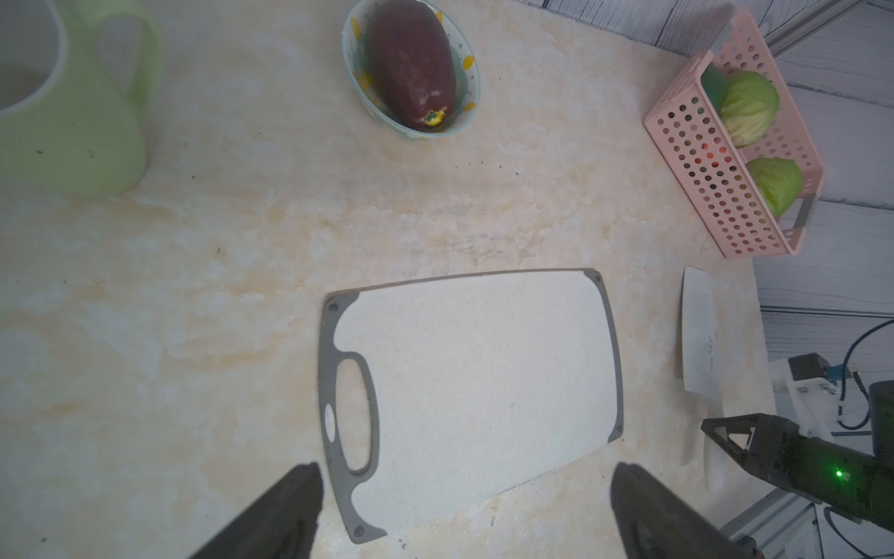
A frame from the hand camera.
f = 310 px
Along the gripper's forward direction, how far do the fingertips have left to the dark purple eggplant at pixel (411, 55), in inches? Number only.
9.3
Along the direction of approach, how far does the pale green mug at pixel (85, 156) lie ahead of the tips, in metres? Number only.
0.125
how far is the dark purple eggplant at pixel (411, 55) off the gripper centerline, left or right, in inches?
1.3 to the left
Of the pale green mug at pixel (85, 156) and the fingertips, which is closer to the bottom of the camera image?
the fingertips
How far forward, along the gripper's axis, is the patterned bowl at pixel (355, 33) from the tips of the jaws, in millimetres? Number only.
258
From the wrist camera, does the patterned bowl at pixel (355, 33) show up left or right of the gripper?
left
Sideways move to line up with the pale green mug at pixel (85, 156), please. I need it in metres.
0.206 to the left
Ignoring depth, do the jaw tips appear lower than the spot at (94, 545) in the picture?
no
